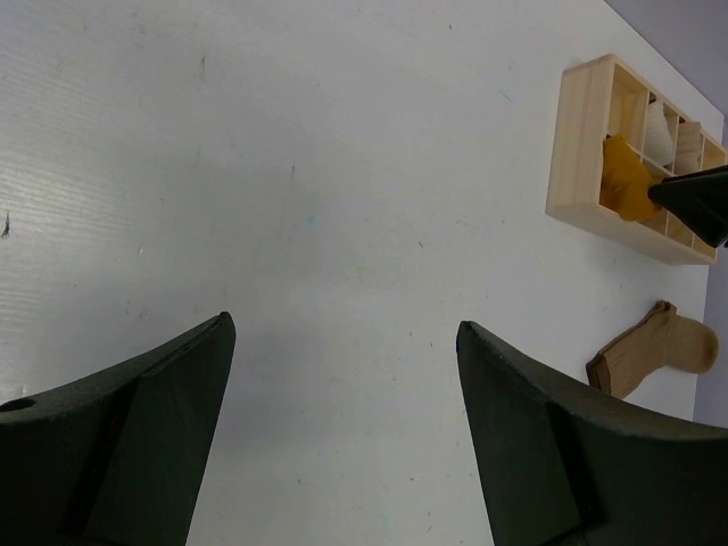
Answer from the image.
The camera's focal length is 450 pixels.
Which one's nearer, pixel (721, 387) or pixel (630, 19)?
pixel (630, 19)

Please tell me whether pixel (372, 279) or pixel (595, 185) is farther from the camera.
pixel (595, 185)

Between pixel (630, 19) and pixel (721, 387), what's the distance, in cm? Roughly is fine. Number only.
57

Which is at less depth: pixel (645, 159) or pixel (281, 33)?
pixel (281, 33)

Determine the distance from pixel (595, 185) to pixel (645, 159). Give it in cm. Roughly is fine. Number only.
11

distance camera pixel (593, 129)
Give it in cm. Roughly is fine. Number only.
44

